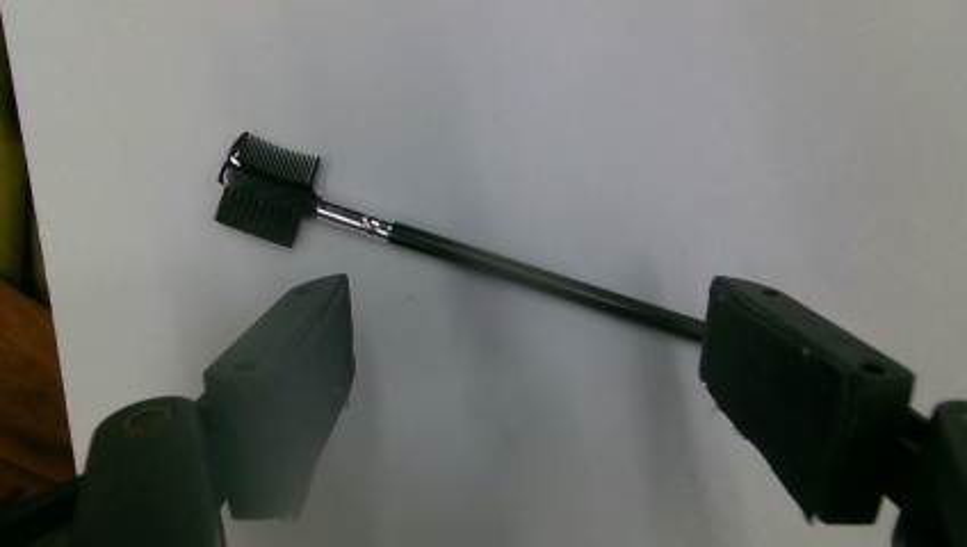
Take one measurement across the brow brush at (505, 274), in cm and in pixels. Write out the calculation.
Real size ≈ 13.1 cm
Opposite edges: (219, 172), (685, 339)
Size in the image = sqrt((685 - 219)^2 + (339 - 172)^2) = 495 px
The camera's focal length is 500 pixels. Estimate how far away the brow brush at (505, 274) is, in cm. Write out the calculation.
Distance from the camera = focal length * real size / size in the image = 500 * 13.1 / 495 = 13.2 cm
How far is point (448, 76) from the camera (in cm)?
13.0
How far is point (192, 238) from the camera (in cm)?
13.8
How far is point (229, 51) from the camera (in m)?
0.134
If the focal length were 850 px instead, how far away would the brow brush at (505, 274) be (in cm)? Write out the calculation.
Distance from the camera = focal length * real size / size in the image = 850 * 13.1 / 495 = 22.5 cm
